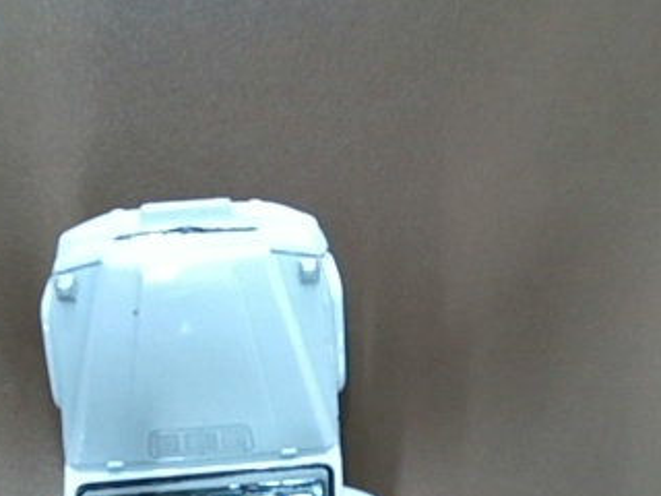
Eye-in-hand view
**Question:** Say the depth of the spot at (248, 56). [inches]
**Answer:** 5.9

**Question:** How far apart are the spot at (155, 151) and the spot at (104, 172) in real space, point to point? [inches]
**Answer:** 0.4

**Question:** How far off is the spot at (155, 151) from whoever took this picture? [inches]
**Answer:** 5.9

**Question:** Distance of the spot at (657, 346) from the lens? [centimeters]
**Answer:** 16.9

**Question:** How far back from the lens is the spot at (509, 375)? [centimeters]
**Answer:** 16.5

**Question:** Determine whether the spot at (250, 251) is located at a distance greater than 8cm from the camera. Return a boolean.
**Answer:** true

